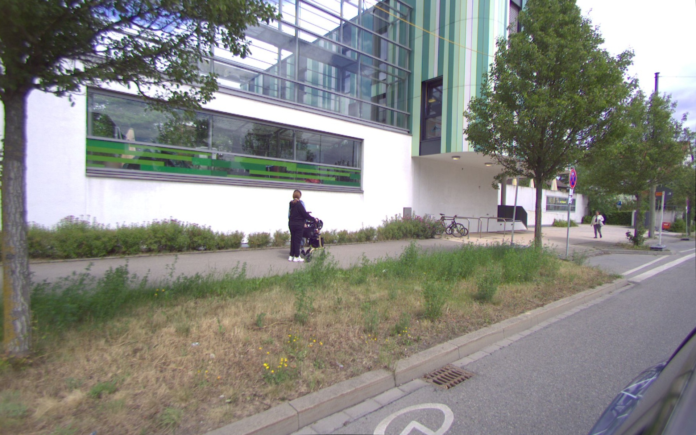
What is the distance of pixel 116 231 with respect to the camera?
8.13 meters

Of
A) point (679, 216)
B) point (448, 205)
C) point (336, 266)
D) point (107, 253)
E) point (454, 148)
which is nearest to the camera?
point (336, 266)

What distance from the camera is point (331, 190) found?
1370cm

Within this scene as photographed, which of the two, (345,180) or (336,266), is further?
(345,180)

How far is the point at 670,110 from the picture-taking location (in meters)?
15.1

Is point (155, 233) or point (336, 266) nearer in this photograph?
point (336, 266)

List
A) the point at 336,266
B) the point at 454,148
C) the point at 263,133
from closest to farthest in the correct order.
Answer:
1. the point at 336,266
2. the point at 263,133
3. the point at 454,148

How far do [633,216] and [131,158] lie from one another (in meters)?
49.6

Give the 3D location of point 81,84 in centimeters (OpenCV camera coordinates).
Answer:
(-217, -103, 299)

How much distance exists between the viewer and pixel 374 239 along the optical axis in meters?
13.1

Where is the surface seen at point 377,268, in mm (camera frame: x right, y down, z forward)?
(684, 1061, 7237)

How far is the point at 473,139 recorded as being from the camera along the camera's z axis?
9.67 meters

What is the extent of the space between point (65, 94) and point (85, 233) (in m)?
5.73

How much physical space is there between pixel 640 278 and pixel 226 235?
34.1 feet

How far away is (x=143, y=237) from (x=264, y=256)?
110 inches

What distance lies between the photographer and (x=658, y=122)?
1590 centimetres

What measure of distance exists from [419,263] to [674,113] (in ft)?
56.0

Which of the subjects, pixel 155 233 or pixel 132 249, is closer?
pixel 132 249

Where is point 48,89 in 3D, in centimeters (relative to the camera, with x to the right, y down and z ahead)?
(-242, -98, 295)

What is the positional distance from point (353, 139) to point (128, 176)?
814cm

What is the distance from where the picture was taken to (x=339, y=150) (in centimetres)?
1561

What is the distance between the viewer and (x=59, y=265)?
6.87 m

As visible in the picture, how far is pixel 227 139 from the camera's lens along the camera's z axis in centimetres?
1560
